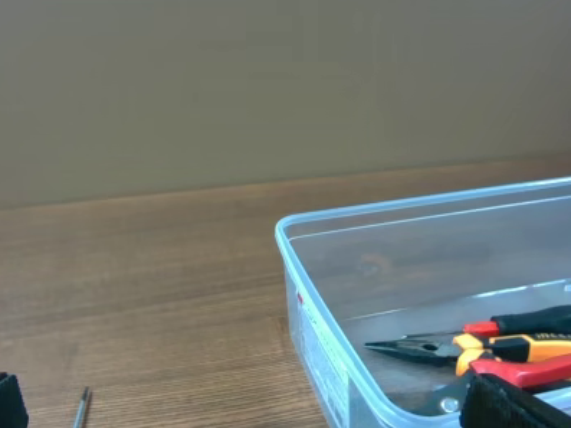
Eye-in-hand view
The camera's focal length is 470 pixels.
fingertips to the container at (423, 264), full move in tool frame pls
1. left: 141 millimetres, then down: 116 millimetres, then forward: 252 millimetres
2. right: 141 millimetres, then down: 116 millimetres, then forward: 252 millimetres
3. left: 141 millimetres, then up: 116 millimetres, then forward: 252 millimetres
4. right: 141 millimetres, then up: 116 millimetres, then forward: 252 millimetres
2. right: 141 millimetres, then down: 116 millimetres, then forward: 252 millimetres
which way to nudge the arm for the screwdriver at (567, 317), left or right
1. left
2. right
2. right
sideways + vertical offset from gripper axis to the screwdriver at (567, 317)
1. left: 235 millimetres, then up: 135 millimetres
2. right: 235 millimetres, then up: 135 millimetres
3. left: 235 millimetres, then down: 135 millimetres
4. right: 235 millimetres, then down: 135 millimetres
4. right: 235 millimetres, then down: 135 millimetres
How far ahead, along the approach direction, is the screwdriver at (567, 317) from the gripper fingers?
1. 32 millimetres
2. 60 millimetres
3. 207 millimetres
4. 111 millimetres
3. 207 millimetres
